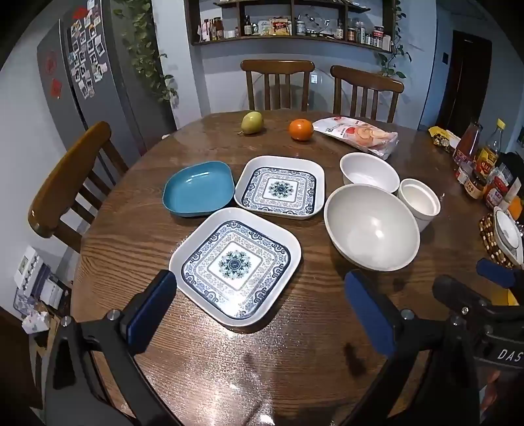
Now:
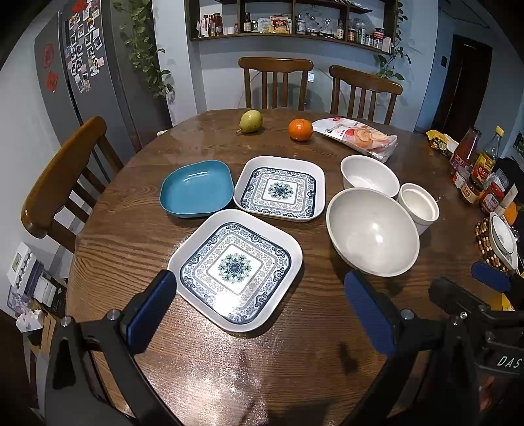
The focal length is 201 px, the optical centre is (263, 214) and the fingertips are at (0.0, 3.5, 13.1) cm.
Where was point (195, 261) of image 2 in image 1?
[196, 258]
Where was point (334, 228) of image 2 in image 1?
[333, 224]
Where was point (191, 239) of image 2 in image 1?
[192, 237]
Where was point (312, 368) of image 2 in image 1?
[312, 365]
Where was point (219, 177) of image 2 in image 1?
[220, 177]
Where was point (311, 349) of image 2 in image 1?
[311, 345]
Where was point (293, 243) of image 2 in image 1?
[293, 240]
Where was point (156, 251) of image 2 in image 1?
[159, 249]
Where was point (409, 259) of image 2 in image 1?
[409, 254]
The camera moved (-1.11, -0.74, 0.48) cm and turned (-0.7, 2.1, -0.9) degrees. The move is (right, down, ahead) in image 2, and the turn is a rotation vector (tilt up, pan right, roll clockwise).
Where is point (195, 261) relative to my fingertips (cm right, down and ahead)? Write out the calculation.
Match in image 1: (196, 258)
Lens distortion: small
With the camera's turn undone = (196, 258) rotated by (0.7, -2.1, 0.9) degrees = (187, 255)
Shift in x = 187 - 195 = -8 px, too small to triangulate
Estimated depth ~ 26.2 cm
Right of the camera ~ -9.4 cm
Down from the camera ~ 6.5 cm
Offset = (right, down, depth) - fingertips = (-9.4, 6.5, 26.2) - (0.0, 3.5, 13.1) = (-9.4, 3.0, 13.1) cm
Would the fingertips close on that exact spot? no
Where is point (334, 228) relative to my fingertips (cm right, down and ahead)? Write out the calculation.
Match in image 1: (333, 224)
Lens distortion: small
With the camera's turn undone = (333, 224) rotated by (0.7, -2.1, 0.9) degrees = (325, 222)
Shift in x = 325 - 334 = -9 px, too small to triangulate
Estimated depth ~ 25.7 cm
Right of the camera ~ 9.5 cm
Down from the camera ~ 1.9 cm
Offset = (right, down, depth) - fingertips = (9.5, 1.9, 25.7) - (0.0, 3.5, 13.1) = (9.5, -1.6, 12.6) cm
Would the fingertips close on that exact spot? no
